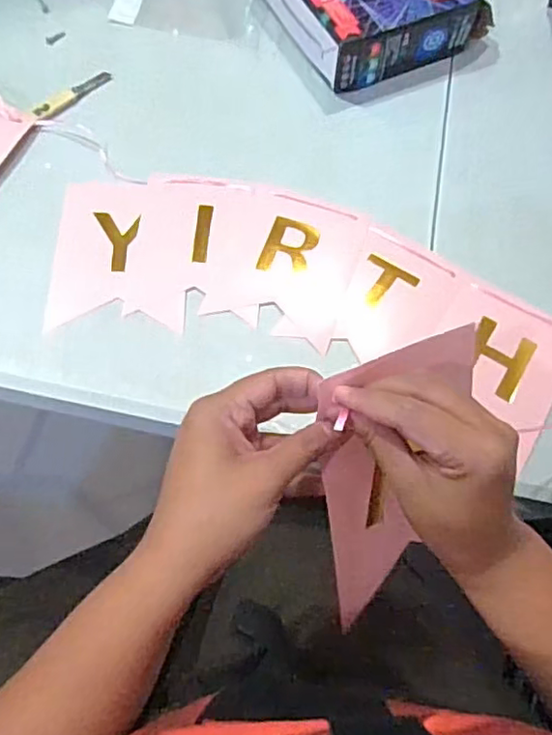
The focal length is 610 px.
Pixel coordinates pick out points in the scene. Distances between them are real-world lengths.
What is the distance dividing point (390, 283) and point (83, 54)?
440 mm

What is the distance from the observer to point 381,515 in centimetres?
37.3

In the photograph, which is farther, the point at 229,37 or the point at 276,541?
the point at 229,37

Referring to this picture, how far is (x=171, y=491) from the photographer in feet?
0.976

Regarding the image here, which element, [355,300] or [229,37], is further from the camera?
[229,37]

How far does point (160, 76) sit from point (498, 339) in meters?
0.462

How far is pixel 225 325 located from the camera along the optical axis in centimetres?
54.5

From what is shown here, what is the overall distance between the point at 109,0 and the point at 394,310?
0.523 metres

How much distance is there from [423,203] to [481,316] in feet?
0.468

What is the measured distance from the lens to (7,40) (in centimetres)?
67.7

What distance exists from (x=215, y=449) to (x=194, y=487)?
0.020m

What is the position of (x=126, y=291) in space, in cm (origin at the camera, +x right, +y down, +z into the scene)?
(-13.5, -6.9, 55.2)

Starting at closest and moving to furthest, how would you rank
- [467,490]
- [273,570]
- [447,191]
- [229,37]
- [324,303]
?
[467,490], [273,570], [324,303], [447,191], [229,37]

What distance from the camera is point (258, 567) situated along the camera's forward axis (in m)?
0.504

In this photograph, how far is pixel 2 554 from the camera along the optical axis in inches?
43.83

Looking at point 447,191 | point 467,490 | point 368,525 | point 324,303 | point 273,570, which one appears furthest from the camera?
point 447,191

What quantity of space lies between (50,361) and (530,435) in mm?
410

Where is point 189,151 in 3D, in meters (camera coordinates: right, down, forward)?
(-0.091, -0.229, 0.638)

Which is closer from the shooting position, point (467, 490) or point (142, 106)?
point (467, 490)

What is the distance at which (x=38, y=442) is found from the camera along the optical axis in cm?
116.7

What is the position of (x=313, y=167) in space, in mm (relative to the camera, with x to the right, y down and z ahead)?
(41, -215, 648)

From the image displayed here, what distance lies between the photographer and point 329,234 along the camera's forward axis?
59.2cm

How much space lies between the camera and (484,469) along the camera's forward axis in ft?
0.942
